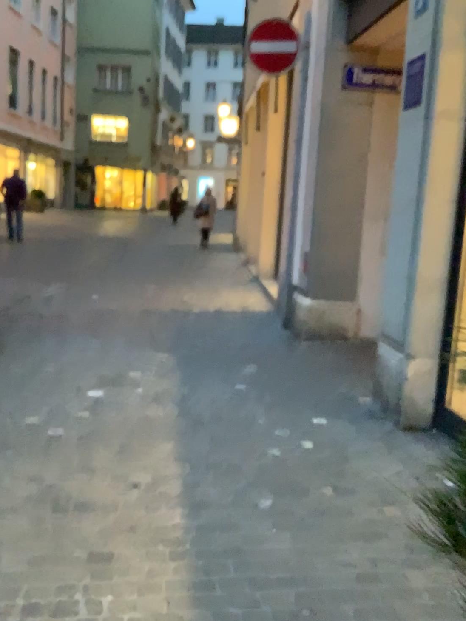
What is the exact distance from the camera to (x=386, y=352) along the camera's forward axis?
173 inches

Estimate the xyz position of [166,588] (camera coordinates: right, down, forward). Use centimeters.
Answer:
(-22, 92, 227)

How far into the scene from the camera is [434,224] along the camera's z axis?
3819 millimetres

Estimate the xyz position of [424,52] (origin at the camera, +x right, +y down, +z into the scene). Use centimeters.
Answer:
(105, -142, 378)

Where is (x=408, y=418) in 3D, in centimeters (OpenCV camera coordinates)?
(95, 59, 373)

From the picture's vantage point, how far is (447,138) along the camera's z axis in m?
3.74

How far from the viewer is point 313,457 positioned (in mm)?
3461

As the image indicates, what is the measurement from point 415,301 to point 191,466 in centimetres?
162

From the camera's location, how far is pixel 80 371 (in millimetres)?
4777

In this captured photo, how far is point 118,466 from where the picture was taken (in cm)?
325

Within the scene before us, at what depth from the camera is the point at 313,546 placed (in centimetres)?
258

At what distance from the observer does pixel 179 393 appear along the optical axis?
440cm

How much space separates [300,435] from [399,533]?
42.6 inches

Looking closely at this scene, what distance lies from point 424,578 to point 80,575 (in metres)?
1.18

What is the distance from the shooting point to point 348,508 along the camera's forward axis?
115 inches
